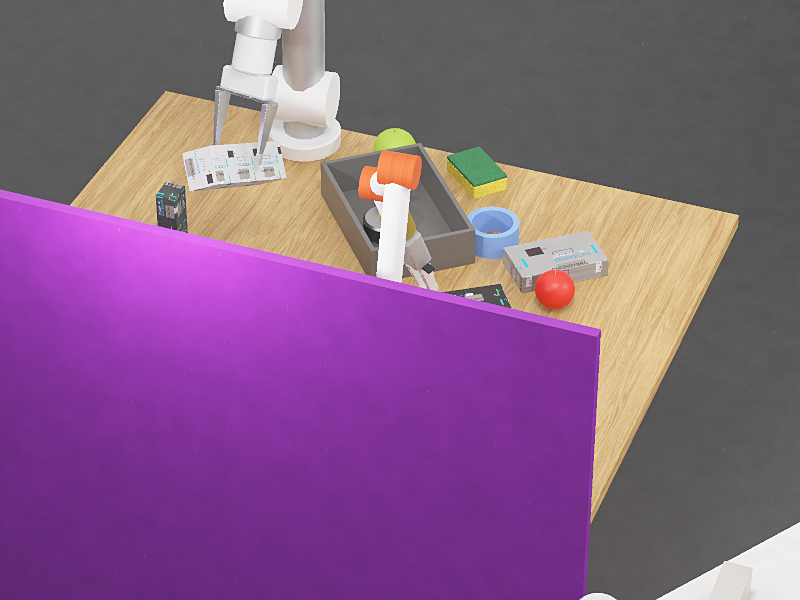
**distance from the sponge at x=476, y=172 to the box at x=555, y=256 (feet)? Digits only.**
1.0

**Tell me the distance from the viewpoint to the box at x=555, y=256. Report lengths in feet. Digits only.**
16.2

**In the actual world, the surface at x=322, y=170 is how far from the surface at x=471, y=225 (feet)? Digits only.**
1.1

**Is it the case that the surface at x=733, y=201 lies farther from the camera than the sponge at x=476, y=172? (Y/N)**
Y

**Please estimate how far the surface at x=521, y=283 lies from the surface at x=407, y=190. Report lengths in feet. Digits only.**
2.0

